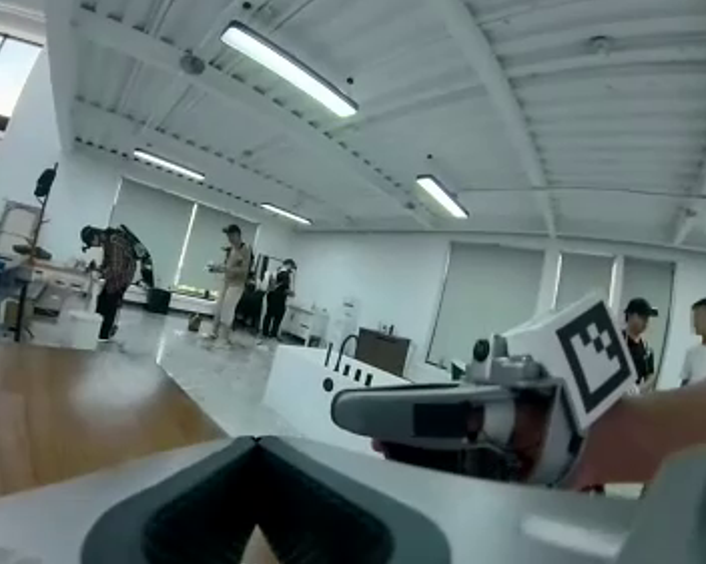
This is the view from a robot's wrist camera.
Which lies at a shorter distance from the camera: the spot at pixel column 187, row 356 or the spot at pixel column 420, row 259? spot at pixel column 187, row 356
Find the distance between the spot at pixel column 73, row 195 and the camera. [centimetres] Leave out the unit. 351
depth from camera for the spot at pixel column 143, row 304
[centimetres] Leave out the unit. 453
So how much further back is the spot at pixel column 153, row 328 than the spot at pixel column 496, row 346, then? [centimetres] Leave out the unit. 338
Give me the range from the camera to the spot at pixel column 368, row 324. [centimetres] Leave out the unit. 526
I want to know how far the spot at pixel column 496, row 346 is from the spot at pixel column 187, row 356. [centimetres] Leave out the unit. 354
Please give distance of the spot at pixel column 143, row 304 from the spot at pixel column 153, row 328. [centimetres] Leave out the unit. 134
